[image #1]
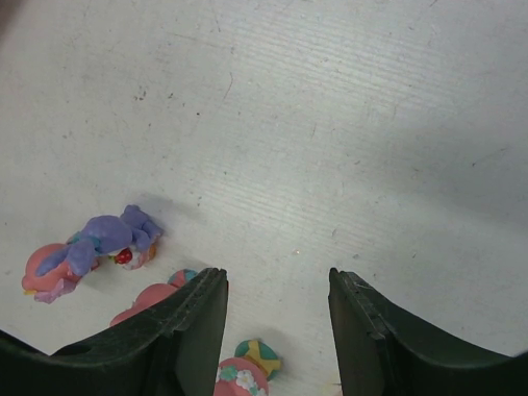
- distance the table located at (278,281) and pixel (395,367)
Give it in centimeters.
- Around 23.9 cm, point to point.
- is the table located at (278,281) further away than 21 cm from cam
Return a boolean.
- true
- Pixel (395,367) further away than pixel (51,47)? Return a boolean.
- false
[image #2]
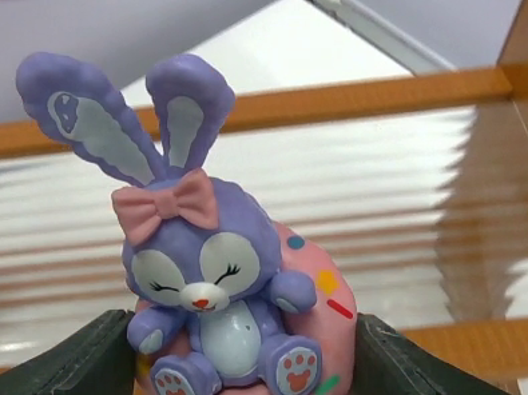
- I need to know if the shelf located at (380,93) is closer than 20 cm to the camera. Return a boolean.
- false
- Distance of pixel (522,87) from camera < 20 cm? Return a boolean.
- false
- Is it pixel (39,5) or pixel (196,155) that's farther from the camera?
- That would be pixel (39,5).
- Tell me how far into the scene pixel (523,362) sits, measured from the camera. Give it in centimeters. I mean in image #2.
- It's 17.9 cm away.
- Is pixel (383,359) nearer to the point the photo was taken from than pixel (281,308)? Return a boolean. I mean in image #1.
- true
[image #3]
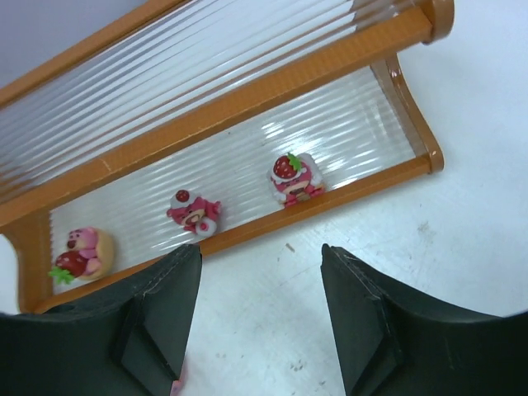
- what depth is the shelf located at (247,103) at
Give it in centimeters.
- Its depth is about 21.1 cm.
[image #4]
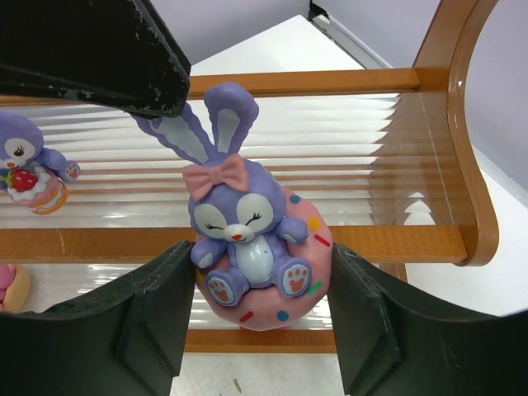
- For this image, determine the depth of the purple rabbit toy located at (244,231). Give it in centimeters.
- The depth is 11.9 cm.
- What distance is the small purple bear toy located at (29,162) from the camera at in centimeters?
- 18.7 cm from the camera.
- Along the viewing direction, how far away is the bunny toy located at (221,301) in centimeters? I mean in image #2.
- Depth: 11.8 cm.
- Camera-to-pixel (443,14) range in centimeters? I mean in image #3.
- It's roughly 17.8 cm from the lens.
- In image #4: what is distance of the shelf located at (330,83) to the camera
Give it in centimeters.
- Looks like 23.7 cm.
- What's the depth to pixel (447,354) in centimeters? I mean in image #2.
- I'd estimate 18.1 cm.
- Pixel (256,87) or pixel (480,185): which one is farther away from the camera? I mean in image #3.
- Pixel (480,185), it's more distant.
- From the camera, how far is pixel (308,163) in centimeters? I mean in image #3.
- 31.5 cm, roughly.
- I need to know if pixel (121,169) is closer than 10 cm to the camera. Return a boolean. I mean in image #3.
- false
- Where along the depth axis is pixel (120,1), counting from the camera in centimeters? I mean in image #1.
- It's 30.7 cm away.
